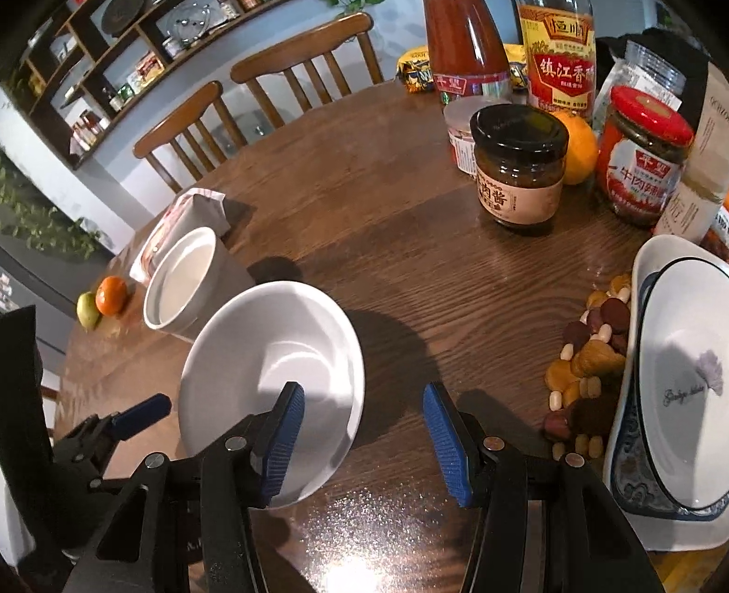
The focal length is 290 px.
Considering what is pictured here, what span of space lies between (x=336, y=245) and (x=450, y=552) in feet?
0.717

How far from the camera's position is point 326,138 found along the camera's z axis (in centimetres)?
32.8

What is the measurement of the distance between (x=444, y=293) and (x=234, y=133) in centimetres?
104.3

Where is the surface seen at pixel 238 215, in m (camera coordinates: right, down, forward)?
(-0.146, -0.096, 0.304)

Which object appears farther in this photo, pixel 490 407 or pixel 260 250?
pixel 260 250

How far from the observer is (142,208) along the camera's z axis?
1134mm

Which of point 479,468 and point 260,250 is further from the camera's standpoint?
point 260,250

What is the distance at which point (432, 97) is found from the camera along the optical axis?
0.309m

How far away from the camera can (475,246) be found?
0.591ft

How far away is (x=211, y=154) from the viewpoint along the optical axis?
3.054 ft

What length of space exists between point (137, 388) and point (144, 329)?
0.076 meters

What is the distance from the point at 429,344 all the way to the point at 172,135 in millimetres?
1177

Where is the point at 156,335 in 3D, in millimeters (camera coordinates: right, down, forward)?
(-232, 40, 259)

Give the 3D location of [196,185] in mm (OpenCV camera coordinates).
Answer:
(-304, -206, 434)

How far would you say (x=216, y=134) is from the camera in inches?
39.35

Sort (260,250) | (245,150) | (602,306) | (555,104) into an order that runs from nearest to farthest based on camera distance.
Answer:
(602,306) < (555,104) < (260,250) < (245,150)

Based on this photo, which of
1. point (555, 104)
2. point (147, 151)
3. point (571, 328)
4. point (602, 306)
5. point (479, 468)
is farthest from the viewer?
point (147, 151)

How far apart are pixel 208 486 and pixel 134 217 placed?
1578 mm

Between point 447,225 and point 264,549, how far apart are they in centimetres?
25.4

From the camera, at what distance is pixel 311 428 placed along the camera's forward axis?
151 mm

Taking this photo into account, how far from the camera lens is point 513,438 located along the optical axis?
0.118 m

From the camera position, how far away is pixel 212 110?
0.897m

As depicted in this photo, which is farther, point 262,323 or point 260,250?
point 260,250
